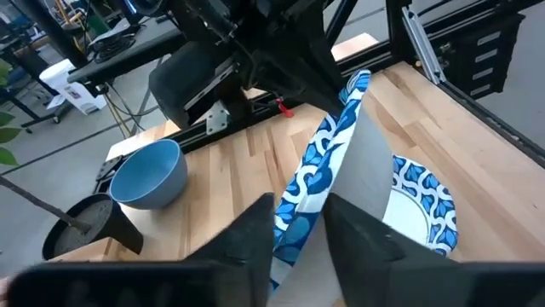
Question: Straight-line distance, point x=119, y=38 to the white outer wall at x=358, y=170?
Answer: 43.8 inches

Question: Find the depth of the white outer wall at x=358, y=170.
Answer: 4.7 inches

Question: Which is the closer of the two, point x=119, y=38 or point x=40, y=114?
Answer: point x=119, y=38

Question: What is the depth value of point x=101, y=119?
Answer: 128.7 inches

Question: Distance from point x=306, y=118 to point x=40, y=114?
Answer: 185.9 inches

Question: What distance is point x=200, y=49 from the camera at?
Answer: 6.5 inches

Question: What's the range from the camera to point x=355, y=263?
Answer: 2.9 inches

